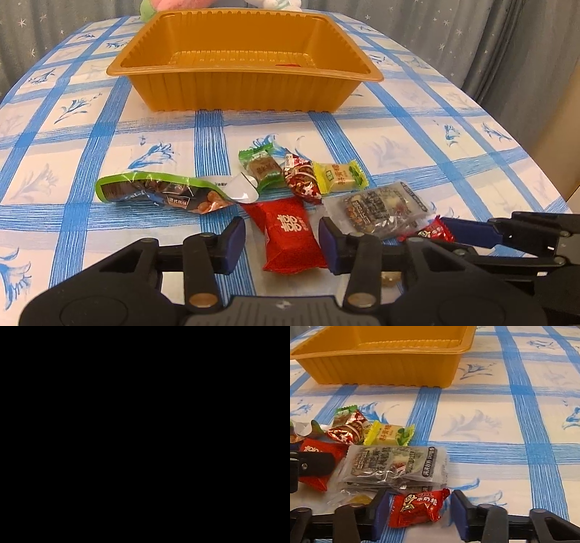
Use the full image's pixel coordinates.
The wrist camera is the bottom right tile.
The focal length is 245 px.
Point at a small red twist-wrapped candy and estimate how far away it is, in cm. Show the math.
Location: (417, 506)
Edge pixels: (416, 492), (421, 524)
Size in pixels = √((421 - 416)² + (524 - 492)²) = 32 px
True size ≈ 2.2 cm
Distance from the camera = focal length × true size / size in pixels = 245 × 2.2 / 32 = 16.8 cm
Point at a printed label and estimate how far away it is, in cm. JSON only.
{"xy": [394, 464], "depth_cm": 18.1}
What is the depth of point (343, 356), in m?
0.29
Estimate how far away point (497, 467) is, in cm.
19.2
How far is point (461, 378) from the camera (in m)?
0.31
